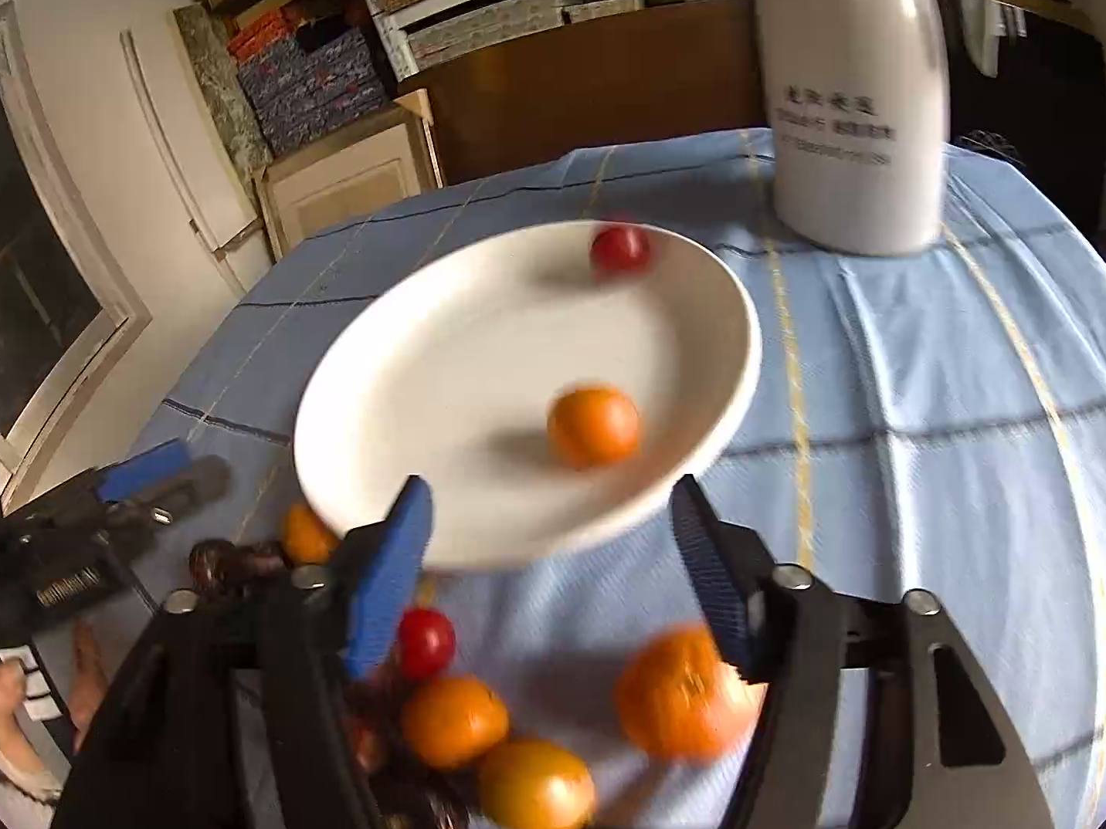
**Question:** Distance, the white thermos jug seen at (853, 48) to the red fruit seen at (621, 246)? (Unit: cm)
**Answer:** 19.9 cm

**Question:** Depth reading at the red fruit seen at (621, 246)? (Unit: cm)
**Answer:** 29.0 cm

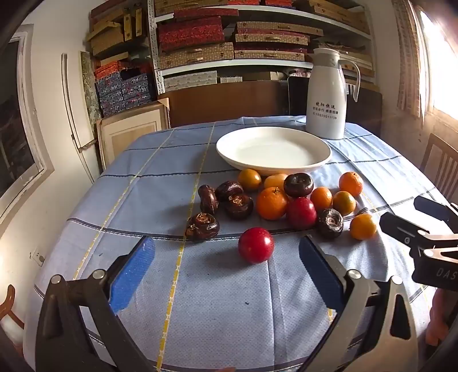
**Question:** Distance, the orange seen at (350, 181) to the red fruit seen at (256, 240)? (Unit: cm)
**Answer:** 19.7 cm

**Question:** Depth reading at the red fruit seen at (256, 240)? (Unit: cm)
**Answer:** 17.1 cm

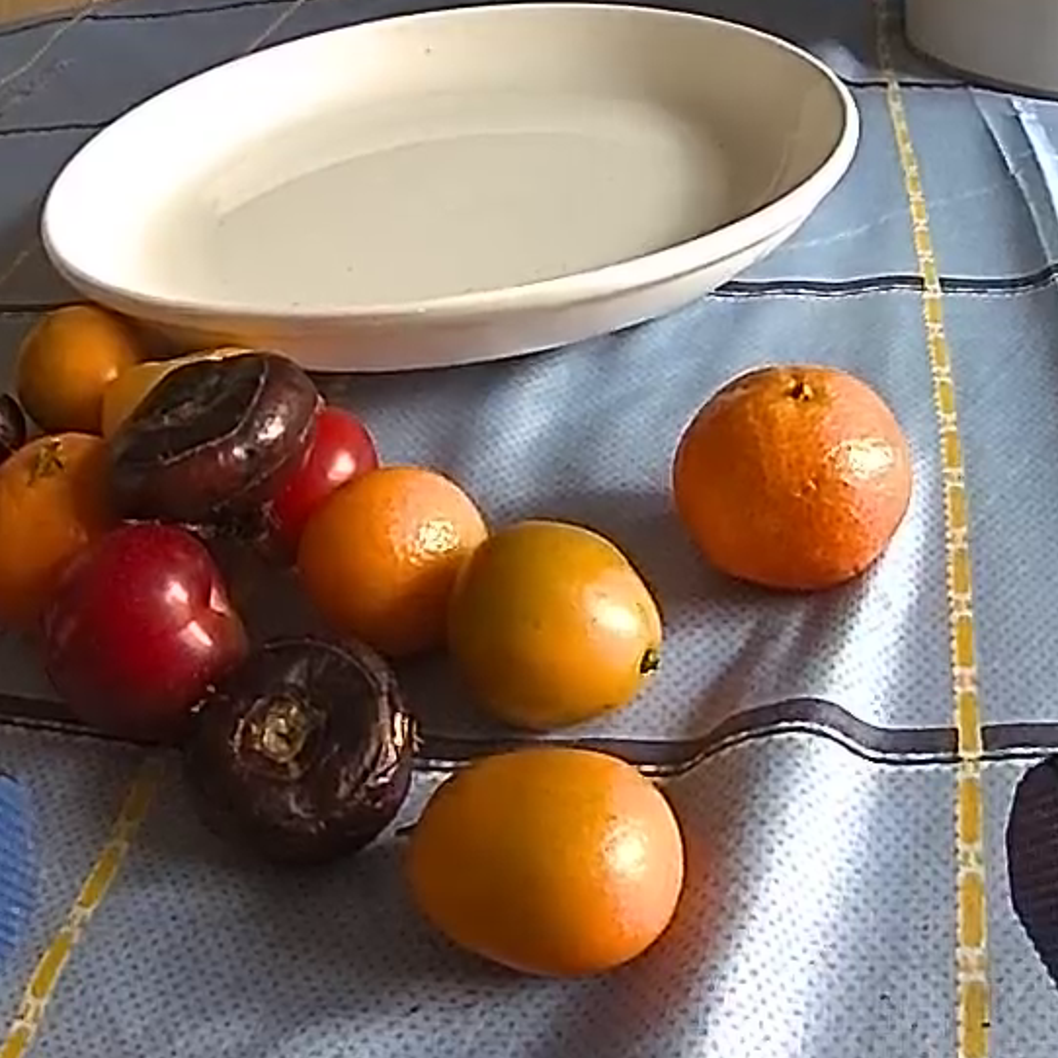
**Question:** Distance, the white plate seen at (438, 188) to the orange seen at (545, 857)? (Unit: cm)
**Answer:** 27.9 cm

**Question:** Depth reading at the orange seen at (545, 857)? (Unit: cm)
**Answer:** 16.4 cm

